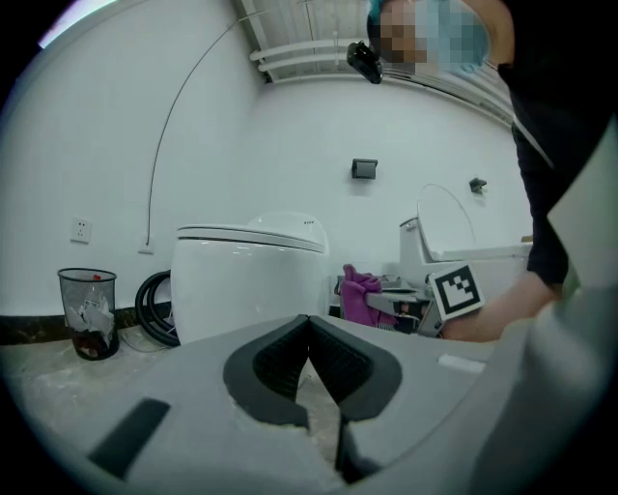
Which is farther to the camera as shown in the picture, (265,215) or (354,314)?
(265,215)

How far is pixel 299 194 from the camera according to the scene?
3.353ft

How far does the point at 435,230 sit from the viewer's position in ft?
1.801

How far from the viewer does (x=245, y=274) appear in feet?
0.650

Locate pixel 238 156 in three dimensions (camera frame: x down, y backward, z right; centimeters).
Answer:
(-82.3, -114.7, -63.8)

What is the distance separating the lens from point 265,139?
3.719 ft

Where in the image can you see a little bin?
(87,314)

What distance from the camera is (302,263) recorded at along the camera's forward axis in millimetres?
256

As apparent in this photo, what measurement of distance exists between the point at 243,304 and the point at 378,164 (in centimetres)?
120.9

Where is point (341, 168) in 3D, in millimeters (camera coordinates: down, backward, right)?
(-572, -1000, 243)

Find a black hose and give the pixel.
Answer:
[151,311]

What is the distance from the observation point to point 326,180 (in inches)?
39.66

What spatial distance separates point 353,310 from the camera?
0.277 m

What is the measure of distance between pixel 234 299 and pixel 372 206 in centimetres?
99.6

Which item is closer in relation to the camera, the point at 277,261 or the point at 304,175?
the point at 277,261

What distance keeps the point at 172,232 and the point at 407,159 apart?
1700mm

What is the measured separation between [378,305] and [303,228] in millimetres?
471

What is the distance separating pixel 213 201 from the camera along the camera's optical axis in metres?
0.940
